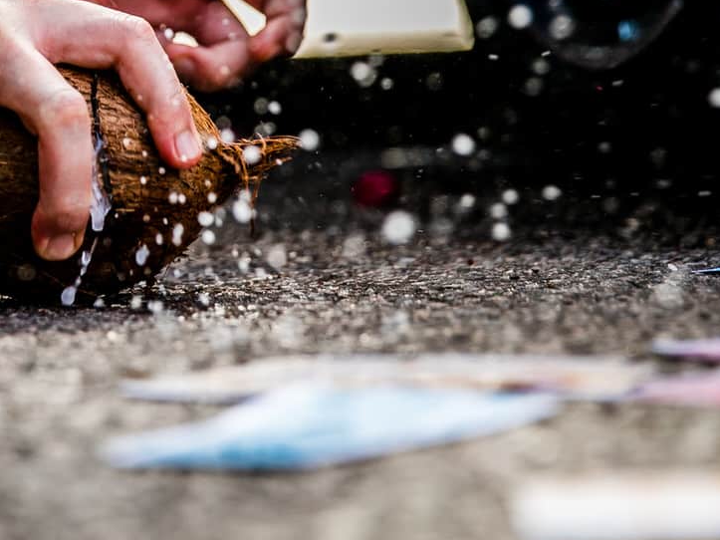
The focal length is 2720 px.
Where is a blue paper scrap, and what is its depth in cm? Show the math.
Location: (325, 426)
Opposite edges: (103, 453), (554, 404)
Size in the image = sqrt((554 - 103)^2 + (453 - 404)^2) = 454 px
Real size ≈ 12.1 cm
Depth = focal length * real size / size in the image = 2720 * 12.1 / 454 = 72.5 cm
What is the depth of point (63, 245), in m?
0.918
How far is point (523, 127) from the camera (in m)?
1.274
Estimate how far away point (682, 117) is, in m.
1.161
